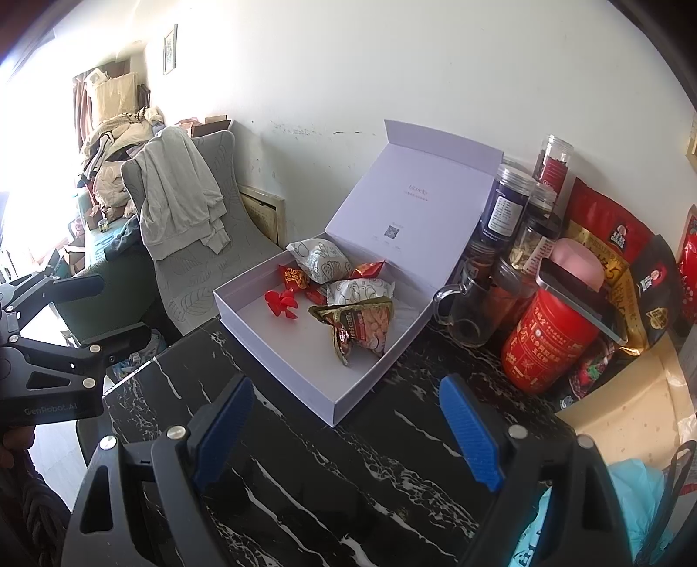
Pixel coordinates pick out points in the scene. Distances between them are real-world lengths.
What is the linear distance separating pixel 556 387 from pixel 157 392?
557 mm

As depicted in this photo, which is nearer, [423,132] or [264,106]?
[423,132]

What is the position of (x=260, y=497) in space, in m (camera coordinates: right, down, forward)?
(-0.085, 0.194, 0.205)

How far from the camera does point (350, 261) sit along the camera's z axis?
450mm

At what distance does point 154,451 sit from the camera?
0.183ft

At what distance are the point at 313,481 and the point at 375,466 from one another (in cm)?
6.6

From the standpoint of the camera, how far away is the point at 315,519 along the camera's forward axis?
0.195m

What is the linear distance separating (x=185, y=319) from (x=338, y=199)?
1.907 feet

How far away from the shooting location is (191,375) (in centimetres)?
29.6

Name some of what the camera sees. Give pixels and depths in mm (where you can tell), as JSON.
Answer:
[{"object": "red canister", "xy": [549, 344], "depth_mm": 249}, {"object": "glass mug", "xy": [464, 309]}, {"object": "light-blue plastic bag", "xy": [632, 502]}, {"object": "gold snack bag", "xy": [360, 325], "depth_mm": 304}, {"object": "black marbled table", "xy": [349, 462], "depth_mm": 243}, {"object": "open white box", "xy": [279, 362], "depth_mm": 274}]

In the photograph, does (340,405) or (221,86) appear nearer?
(340,405)

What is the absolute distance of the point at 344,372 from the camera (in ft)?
1.056

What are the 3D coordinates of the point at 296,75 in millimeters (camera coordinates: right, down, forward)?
(-148, -678, 579)

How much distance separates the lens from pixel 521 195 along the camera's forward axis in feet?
0.934

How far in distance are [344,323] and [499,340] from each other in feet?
0.849

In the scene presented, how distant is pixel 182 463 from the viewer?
0.180ft

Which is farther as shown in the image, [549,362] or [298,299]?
[298,299]

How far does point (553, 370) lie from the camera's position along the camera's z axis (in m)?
0.260
